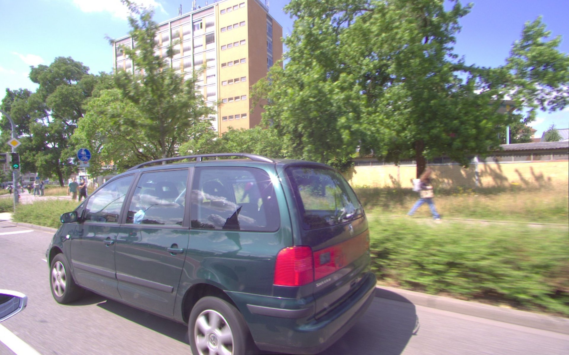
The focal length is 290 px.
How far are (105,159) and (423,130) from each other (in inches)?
674

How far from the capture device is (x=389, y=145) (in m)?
12.0

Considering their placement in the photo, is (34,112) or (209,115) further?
(34,112)

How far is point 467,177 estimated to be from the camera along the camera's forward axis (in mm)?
21055

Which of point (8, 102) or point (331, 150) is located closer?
point (331, 150)

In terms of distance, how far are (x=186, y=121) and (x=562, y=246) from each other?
27.9 feet

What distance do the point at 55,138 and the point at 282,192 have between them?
183 ft

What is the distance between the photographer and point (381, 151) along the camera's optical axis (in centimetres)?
1154

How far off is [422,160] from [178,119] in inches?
495

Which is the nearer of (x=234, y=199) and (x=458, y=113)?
(x=234, y=199)

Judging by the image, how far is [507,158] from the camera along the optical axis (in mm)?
19995

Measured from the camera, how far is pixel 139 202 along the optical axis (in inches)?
111

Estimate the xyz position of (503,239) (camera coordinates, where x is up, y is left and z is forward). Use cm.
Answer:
(-67, -267, 356)

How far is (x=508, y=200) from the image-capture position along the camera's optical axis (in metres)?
9.80

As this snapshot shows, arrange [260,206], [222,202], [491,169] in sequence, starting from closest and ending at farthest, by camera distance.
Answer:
[222,202] → [260,206] → [491,169]

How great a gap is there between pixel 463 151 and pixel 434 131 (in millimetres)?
3148

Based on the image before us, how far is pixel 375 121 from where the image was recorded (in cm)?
1253

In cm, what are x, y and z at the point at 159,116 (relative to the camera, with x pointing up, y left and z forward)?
(173, 337, 783)

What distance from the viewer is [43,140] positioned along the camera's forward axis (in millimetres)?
41318

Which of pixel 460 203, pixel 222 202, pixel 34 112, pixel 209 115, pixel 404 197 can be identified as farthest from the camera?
pixel 34 112

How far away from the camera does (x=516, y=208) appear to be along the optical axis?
29.9 ft

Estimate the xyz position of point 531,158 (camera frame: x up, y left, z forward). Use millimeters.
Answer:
(1571, -16478, 19428)

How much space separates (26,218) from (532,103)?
2042cm
